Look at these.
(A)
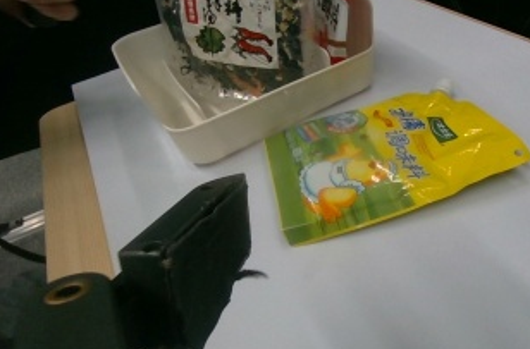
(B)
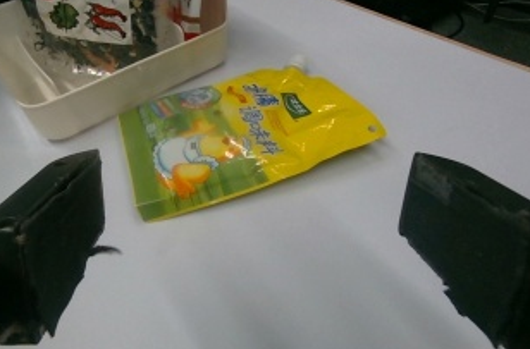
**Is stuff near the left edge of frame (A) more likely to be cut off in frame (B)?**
yes

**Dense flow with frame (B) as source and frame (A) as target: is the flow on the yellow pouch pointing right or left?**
right

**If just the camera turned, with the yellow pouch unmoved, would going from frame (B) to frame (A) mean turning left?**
yes

